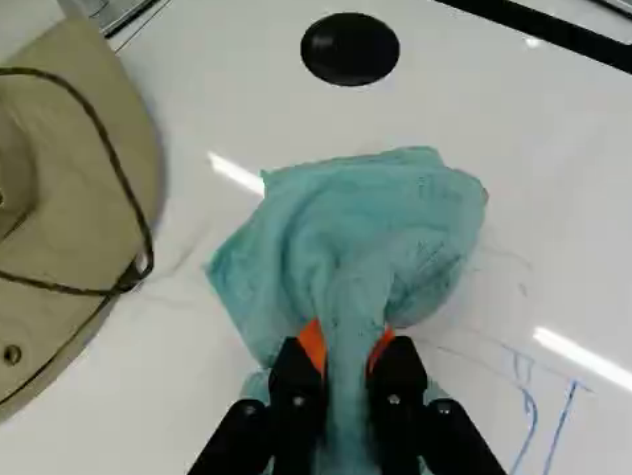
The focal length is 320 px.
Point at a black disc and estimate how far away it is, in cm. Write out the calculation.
Location: (351, 48)
Opposite edges: (300, 49), (399, 49)
Apparent size = 399 - 300 = 99 px
Real size ≈ 9.0 cm
Distance from the camera = focal length * real size / apparent size = 320 * 9.0 / 99 = 29.1 cm
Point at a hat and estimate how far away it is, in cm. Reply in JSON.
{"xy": [28, 197], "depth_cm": 20.7}
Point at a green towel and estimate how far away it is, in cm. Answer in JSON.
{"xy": [365, 229], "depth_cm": 15.0}
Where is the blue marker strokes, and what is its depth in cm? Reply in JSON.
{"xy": [550, 454], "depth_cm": 18.7}
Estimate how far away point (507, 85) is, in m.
0.273
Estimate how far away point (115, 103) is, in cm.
23.1
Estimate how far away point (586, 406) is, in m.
0.195
